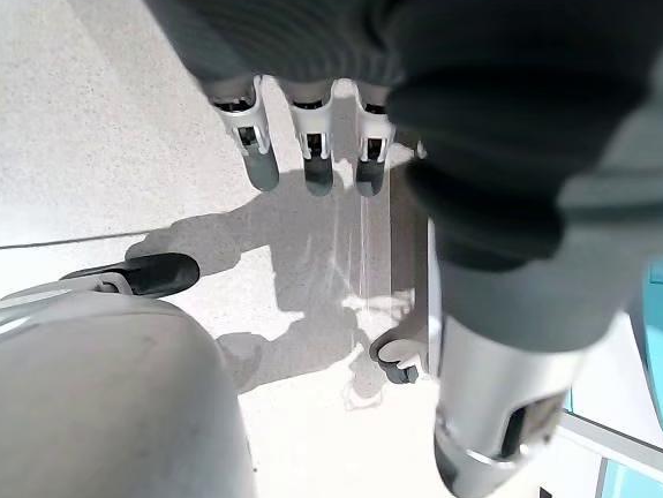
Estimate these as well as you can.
- camera distance the spot at [407, 211] minus the spot at [31, 12]: 25.7 centimeters
- measured depth of the spot at [405, 144]: 86.2 centimeters
- farther target (the spot at [43, 280], the spot at [405, 371]): the spot at [405, 371]
- the spot at [190, 291] depth value: 66.9 centimeters
- the spot at [29, 88] depth estimate: 59.4 centimeters
- the spot at [407, 211] distance from the spot at [29, 88]: 71.5 centimeters
